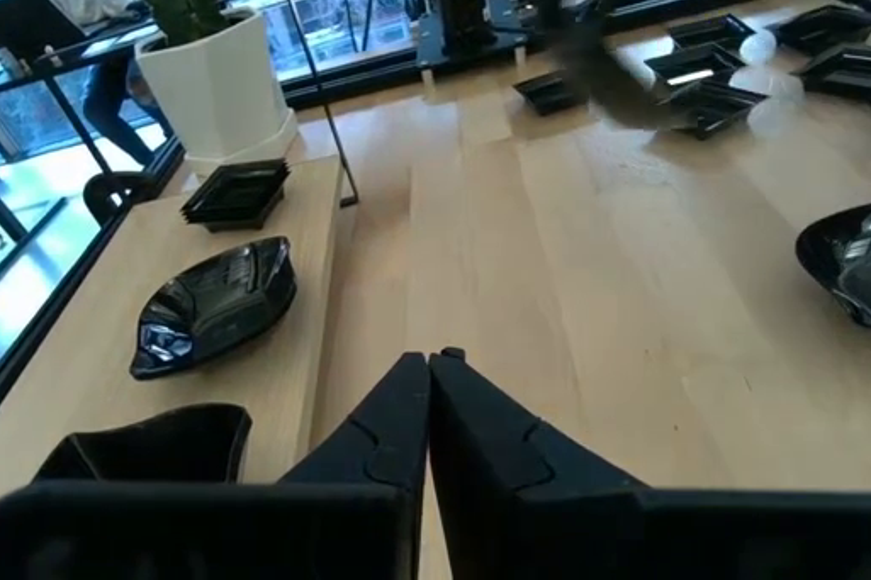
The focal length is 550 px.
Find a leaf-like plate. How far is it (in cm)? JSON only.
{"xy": [218, 302], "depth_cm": 29.7}
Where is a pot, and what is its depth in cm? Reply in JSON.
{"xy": [218, 80], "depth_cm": 52.7}
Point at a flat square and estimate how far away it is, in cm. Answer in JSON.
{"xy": [236, 190], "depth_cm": 39.8}
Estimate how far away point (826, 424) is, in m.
0.234
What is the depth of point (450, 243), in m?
0.403
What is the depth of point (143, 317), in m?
0.306
